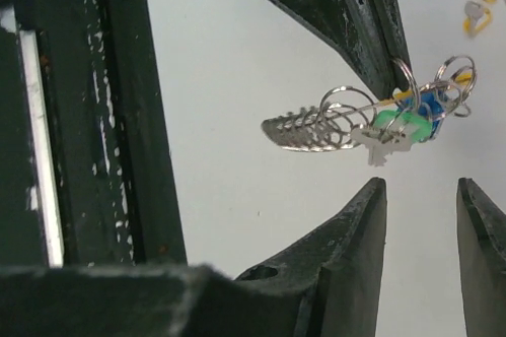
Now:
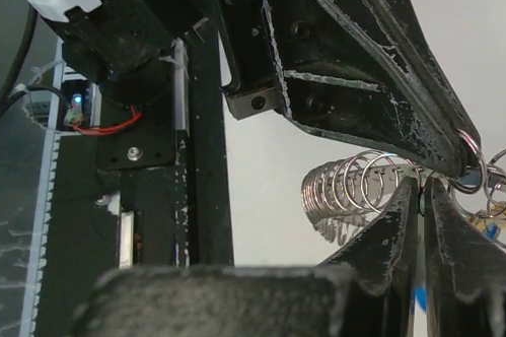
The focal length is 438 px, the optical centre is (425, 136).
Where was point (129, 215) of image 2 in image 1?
[30, 35]
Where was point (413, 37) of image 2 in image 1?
moved
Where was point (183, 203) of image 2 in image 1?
[95, 28]
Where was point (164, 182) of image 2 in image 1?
[69, 1]
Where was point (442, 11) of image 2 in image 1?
out of view
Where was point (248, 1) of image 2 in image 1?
moved
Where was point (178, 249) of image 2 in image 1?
[96, 76]
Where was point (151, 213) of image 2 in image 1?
[57, 35]
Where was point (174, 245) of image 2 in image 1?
[91, 72]
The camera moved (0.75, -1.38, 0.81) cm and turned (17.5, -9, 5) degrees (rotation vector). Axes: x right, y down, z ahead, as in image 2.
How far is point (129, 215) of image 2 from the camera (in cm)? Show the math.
In image 1: (30, 35)
Lens distortion: too large to triangulate
Depth: about 42.8 cm
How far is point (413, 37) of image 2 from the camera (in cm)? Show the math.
In image 1: it moved, so can't triangulate
Depth: about 14.7 cm
